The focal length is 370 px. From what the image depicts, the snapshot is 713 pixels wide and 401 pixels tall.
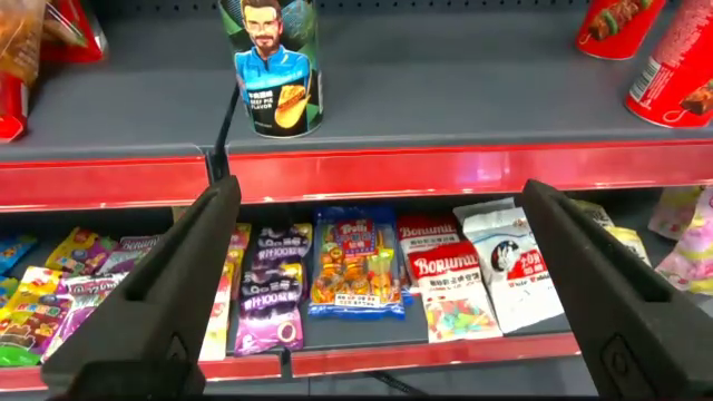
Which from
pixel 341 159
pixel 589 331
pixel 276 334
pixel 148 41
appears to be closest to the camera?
pixel 589 331

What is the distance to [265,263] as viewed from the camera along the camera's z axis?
2.199 ft

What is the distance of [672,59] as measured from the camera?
29.2 cm

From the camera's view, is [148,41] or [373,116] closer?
[373,116]

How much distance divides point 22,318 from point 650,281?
0.844m

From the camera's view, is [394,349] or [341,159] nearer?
[341,159]

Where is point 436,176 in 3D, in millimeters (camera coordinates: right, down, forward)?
(65, -24, 296)

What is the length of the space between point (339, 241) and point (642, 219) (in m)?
0.638

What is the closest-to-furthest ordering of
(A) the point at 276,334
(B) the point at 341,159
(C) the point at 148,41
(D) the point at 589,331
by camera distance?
(D) the point at 589,331 < (B) the point at 341,159 < (C) the point at 148,41 < (A) the point at 276,334

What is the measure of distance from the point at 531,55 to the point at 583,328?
397 millimetres

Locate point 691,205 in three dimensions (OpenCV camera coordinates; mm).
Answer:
(617, -3, 672)

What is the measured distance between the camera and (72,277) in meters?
0.642

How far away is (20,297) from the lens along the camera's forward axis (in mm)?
635

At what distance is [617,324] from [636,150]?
292 millimetres

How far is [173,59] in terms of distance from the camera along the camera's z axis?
0.395 metres

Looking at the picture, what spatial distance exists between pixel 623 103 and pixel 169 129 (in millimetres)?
404

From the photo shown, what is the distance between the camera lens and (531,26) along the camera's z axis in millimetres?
467

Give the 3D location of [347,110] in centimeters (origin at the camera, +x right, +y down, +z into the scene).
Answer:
(-0.8, -8.4, 32.2)

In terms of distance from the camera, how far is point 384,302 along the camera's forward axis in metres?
0.606

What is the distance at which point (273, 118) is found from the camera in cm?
28.0

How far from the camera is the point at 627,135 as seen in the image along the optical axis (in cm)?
30.3

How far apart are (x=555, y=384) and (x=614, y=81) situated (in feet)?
2.715

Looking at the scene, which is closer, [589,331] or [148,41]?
[589,331]
